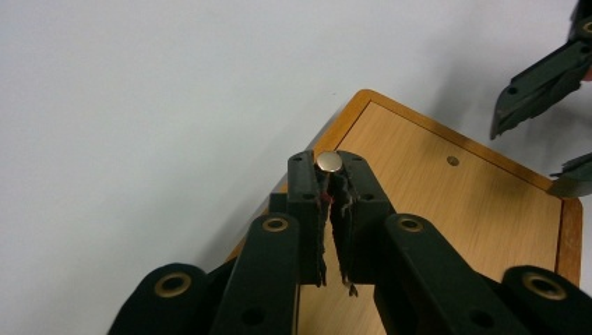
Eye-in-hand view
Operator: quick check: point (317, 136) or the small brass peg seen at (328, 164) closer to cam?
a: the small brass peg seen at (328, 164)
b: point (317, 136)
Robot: a
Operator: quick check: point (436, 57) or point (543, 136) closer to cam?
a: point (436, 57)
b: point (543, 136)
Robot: b
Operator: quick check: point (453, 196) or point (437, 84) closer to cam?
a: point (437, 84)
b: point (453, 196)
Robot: b
